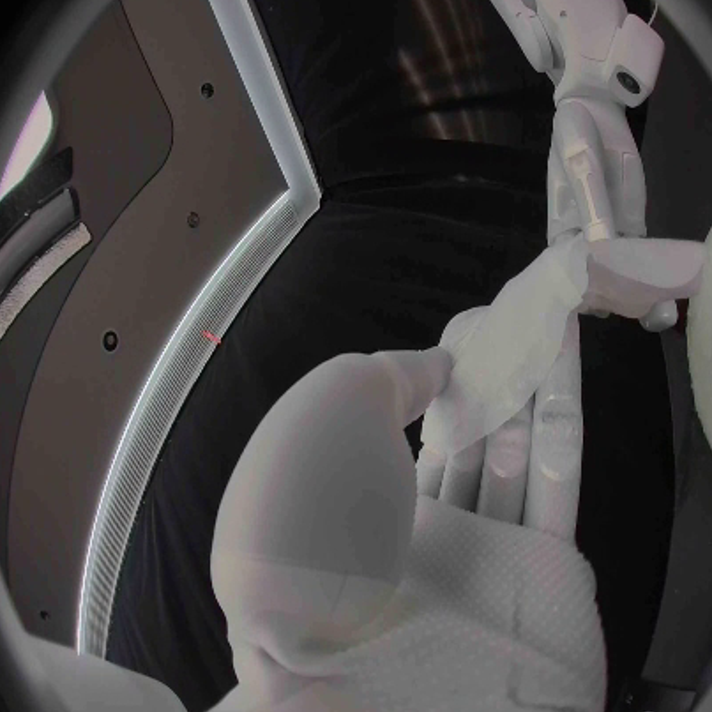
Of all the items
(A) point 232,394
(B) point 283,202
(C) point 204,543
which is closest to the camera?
(C) point 204,543

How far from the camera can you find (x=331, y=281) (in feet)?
3.434

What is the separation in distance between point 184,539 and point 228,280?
1.010 metres

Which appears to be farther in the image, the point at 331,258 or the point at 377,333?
the point at 331,258

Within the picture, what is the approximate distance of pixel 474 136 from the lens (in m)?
0.845

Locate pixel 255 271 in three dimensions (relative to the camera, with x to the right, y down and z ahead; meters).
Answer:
(-0.578, -0.391, 1.301)

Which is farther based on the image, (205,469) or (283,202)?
(283,202)

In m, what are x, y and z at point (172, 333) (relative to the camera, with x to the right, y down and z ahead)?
(-0.918, -0.110, 1.021)

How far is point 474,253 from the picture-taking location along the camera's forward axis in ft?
2.669

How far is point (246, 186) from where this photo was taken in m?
1.148

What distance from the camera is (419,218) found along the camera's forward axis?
41.34 inches

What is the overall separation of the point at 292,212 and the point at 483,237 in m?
1.097

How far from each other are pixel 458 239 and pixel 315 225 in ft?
2.842

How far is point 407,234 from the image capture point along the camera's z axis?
1.016 meters

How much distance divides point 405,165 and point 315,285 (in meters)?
0.710

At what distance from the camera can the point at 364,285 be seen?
949 millimetres

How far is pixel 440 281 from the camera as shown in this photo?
0.811 metres

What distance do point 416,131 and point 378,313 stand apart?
80.5 cm

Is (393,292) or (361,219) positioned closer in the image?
(393,292)

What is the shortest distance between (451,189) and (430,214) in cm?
17.1

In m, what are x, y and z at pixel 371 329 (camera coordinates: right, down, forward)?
(0.054, -0.073, 0.827)

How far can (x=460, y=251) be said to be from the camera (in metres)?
0.848

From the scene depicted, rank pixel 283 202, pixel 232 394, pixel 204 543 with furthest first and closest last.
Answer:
pixel 283 202 > pixel 232 394 > pixel 204 543
